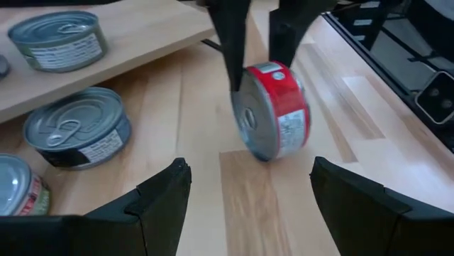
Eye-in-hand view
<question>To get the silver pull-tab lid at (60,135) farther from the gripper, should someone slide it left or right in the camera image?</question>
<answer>left</answer>
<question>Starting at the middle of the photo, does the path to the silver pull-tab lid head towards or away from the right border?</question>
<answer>away from</answer>
